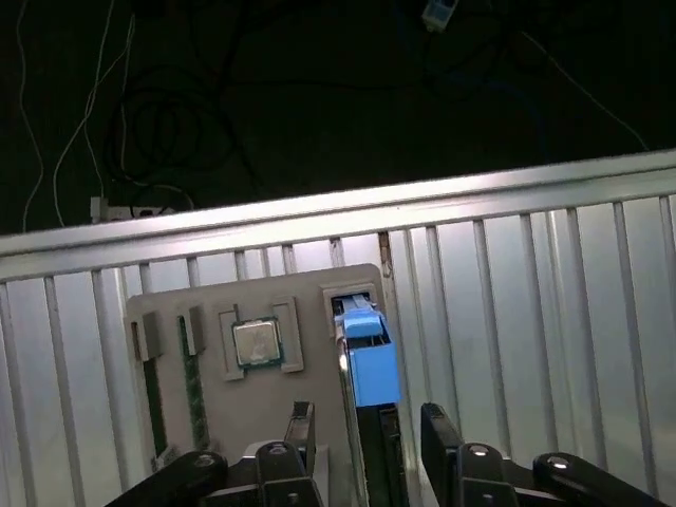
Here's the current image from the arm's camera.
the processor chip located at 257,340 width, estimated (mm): 33
